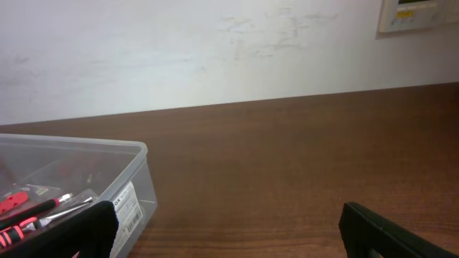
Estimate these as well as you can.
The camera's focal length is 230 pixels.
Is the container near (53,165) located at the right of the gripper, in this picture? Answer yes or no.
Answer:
No
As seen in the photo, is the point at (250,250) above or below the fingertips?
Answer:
In the photo, the point at (250,250) is below the fingertips.
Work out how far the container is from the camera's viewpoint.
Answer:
35.7 centimeters from the camera.
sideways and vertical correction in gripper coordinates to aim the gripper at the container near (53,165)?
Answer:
It's 27.1 centimeters left and 13.1 centimeters down in the gripper's frame.
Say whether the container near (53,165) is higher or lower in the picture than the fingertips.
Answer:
The container near (53,165) is higher in the picture.
